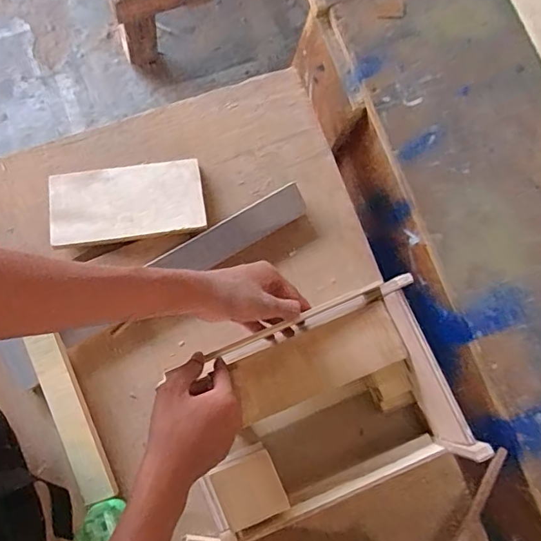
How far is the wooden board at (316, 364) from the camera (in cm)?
53.9
